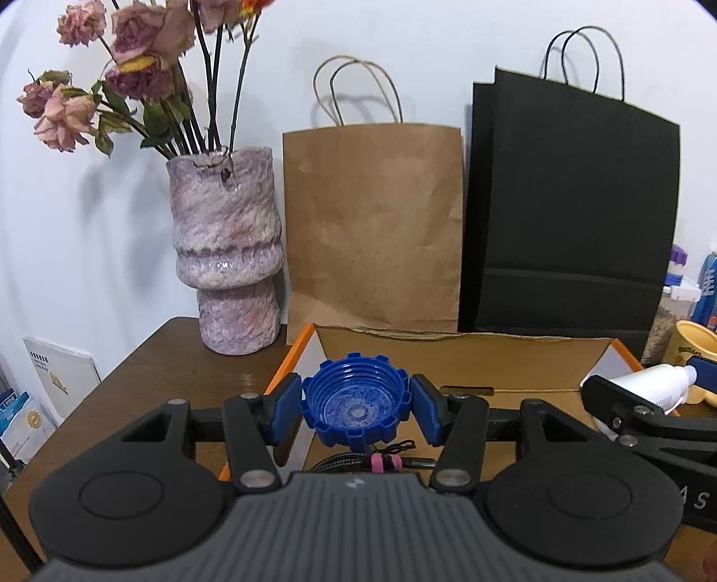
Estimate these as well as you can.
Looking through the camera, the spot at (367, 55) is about 34 cm away.
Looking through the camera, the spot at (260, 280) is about 36 cm away.
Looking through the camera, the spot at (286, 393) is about 12 cm away.
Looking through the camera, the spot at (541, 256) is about 30 cm away.
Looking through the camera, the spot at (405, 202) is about 34 cm away.
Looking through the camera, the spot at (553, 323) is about 33 cm away.
